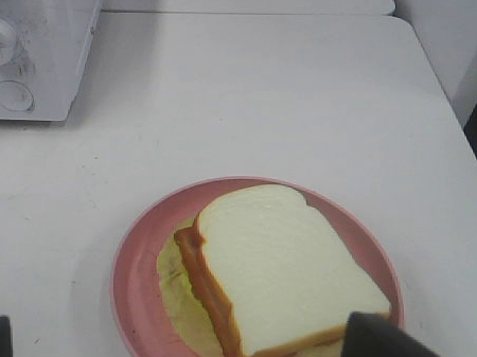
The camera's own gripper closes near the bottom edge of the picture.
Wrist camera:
What forward advance puts the fingertips level with the round pink plate at (140,310)? roughly 24.2 cm
The sandwich at (283,272), left or right of the fingertips, and how much? right 7.8 cm
Please report the left/right offset of the round pink plate at (140,310) from the gripper. left 2.2 cm
How much more must the gripper move forward for its fingers to be level with the sandwich at (283,272)? roughly 22.3 cm
